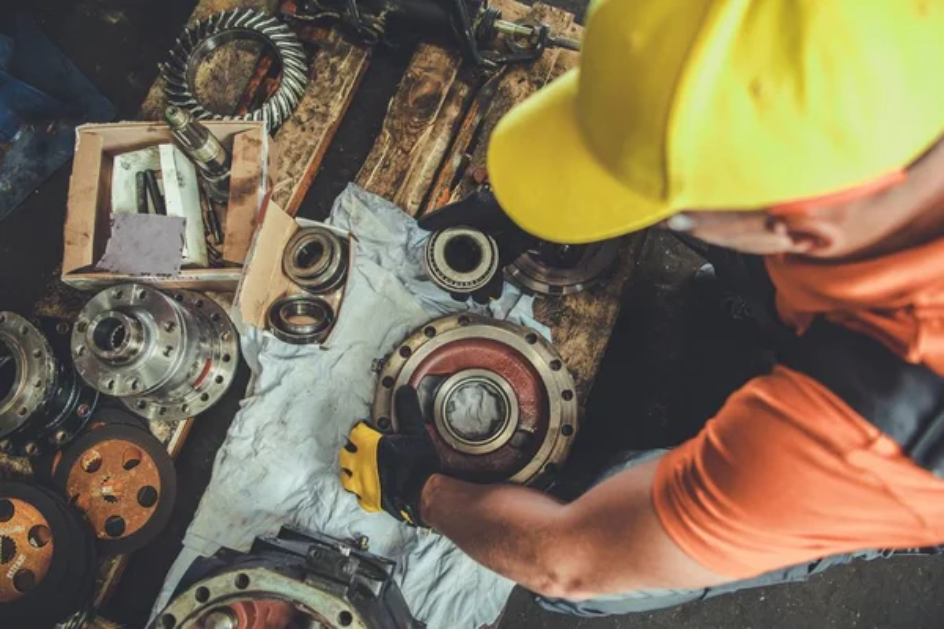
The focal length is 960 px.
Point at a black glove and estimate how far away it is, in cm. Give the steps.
Location: (390, 463)
Edge pixels: (379, 510), (408, 386)
Size in the image = √((408 − 379)² + (510 − 386)²) = 127 px
True size ≈ 17.8 cm
Depth = focal length × true size / size in the image = 960 × 17.8 / 127 = 134.6 cm
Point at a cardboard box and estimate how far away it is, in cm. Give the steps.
Location: (99, 202)
Edge pixels: (66, 217), (269, 183)
Size in the image = √((269 − 66)² + (217 − 183)²) = 206 px
True size ≈ 30.5 cm
Depth = focal length × true size / size in the image = 960 × 30.5 / 206 = 142.1 cm
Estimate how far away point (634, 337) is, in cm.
165.7
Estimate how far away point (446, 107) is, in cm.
152.0
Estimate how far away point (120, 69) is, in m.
1.90
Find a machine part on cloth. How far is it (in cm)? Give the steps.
Location: (494, 379)
Edge pixels: (395, 349), (570, 445)
Size in the image = √((570 − 395)² + (445 − 349)²) = 200 px
True size ≈ 29.1 cm
Depth = focal length × true size / size in the image = 960 × 29.1 / 200 = 139.7 cm
